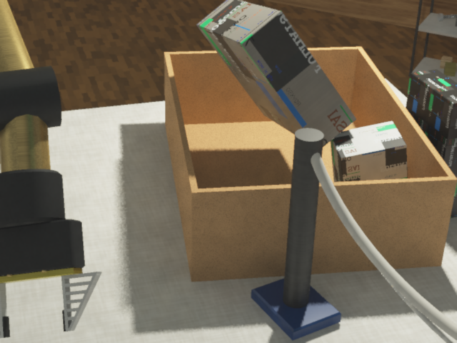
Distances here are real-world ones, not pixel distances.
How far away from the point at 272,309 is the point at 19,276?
29.0cm

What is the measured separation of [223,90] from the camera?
1313mm

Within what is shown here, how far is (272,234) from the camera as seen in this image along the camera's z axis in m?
0.976

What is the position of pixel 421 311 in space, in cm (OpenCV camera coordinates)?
(16.7, 12.1, 74.7)

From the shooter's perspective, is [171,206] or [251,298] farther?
[171,206]

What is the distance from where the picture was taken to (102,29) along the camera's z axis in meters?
3.636

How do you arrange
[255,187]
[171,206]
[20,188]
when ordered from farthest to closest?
[171,206]
[255,187]
[20,188]

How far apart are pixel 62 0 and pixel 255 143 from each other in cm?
287.2

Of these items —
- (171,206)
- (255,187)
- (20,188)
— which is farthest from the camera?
(171,206)

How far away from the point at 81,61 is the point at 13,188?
103.90 inches

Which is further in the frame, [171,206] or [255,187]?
[171,206]

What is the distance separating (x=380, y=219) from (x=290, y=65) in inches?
8.06

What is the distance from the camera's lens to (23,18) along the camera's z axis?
3722 mm

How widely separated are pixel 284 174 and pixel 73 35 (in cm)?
253.5

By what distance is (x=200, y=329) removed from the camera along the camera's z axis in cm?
92.1

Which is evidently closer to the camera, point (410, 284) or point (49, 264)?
point (49, 264)

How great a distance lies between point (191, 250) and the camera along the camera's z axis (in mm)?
978

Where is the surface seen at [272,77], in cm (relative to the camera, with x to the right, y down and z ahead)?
(5.1, -10.8, 99.8)

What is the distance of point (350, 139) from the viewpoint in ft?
3.412

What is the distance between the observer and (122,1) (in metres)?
3.949

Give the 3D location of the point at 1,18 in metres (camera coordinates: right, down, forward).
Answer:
(-0.222, -0.149, 0.843)

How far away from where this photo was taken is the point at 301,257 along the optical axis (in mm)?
900

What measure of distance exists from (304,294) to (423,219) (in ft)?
0.578
